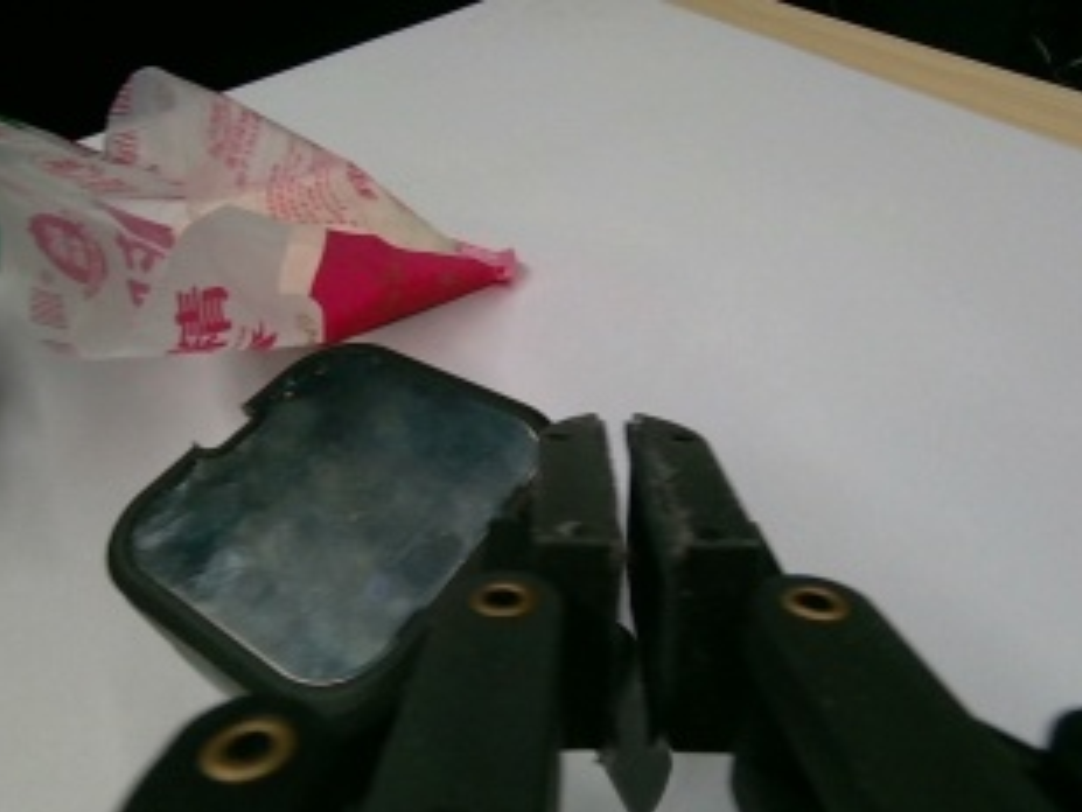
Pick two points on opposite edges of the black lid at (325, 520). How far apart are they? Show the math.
Real size: about 7.1 cm
Opposite edges: (215, 662), (441, 372)
Size in the image = sqrt((441 - 215)^2 + (662 - 372)^2) = 368 px
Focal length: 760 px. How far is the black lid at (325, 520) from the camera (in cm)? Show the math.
Depth = focal length * real size / size in the image = 760 * 7.1 / 368 = 14.7 cm
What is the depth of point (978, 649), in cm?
19.9
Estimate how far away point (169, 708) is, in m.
0.212
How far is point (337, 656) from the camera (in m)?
0.119
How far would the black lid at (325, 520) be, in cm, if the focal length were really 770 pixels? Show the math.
Depth = focal length * real size / size in the image = 770 * 7.1 / 368 = 14.9 cm
